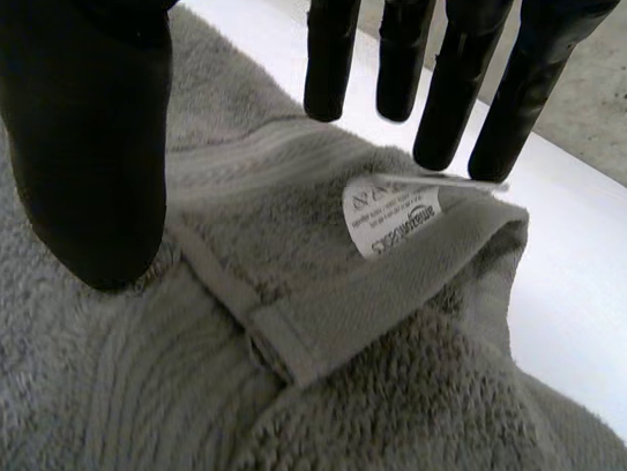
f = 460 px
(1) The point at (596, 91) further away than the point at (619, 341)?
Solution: yes
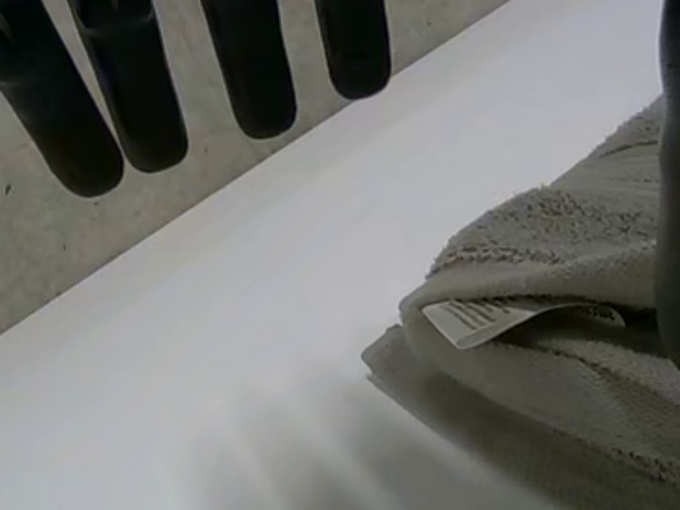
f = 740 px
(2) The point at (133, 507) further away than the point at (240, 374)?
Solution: no
